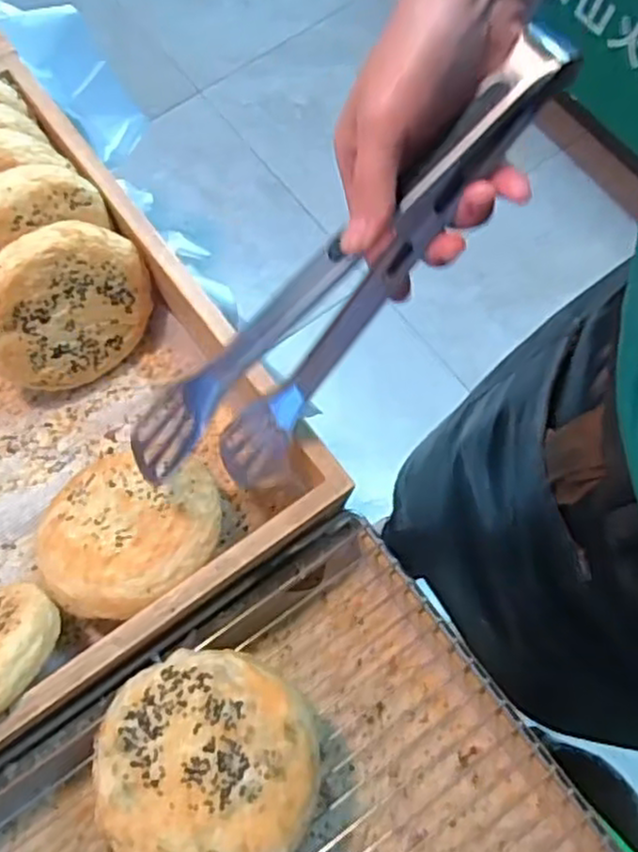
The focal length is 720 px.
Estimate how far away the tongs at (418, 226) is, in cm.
36.9
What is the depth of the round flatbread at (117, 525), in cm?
44.9
